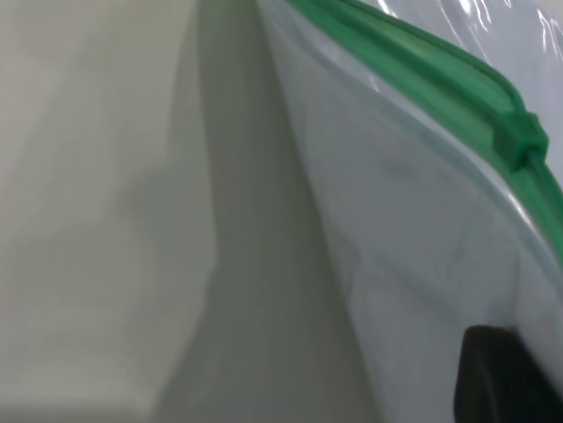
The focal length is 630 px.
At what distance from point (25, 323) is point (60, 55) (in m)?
0.101

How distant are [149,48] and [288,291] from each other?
112mm

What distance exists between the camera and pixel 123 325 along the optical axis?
21.2cm

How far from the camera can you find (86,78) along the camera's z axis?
0.241 m

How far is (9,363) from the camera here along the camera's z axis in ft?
0.643

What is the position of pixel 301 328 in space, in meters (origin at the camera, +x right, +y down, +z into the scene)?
(0.008, 0.045, 0.243)

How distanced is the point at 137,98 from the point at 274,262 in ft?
0.271

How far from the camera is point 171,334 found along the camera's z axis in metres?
0.219

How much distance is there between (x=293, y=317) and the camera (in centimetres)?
24.3

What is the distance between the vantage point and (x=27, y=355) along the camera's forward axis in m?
0.198

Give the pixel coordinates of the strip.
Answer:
(521, 136)

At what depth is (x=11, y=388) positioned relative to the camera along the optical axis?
0.194 meters

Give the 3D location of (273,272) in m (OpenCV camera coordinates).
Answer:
(-0.003, 0.024, 0.246)

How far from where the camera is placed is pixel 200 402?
8.54 inches

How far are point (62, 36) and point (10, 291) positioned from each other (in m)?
0.100
